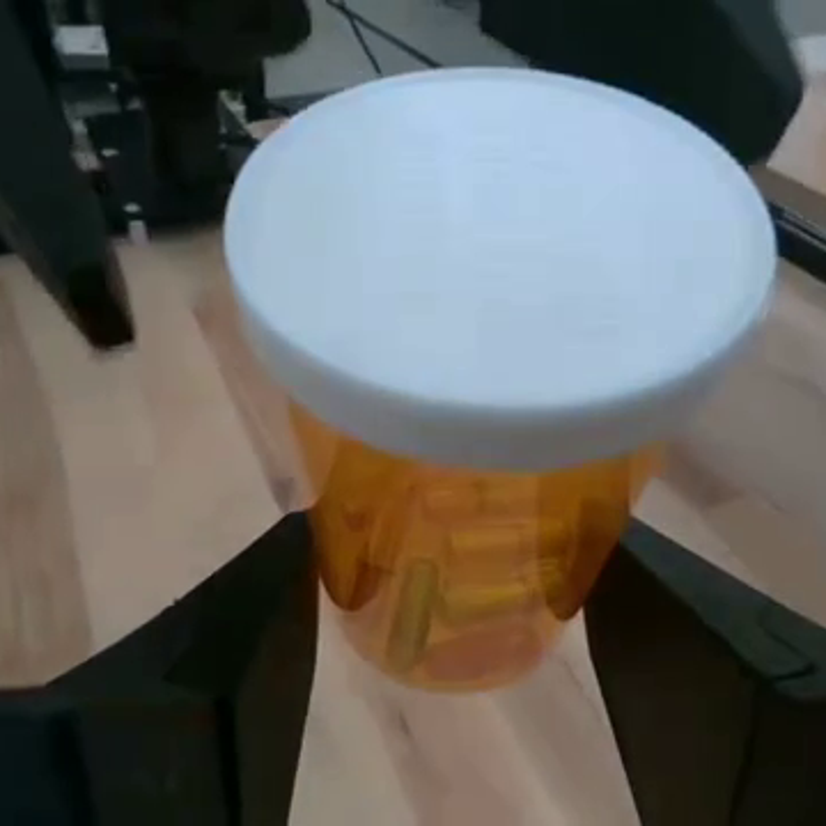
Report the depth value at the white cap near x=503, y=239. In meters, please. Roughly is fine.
Approximately 0.06 m

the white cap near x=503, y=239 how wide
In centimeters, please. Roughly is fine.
Approximately 4 cm

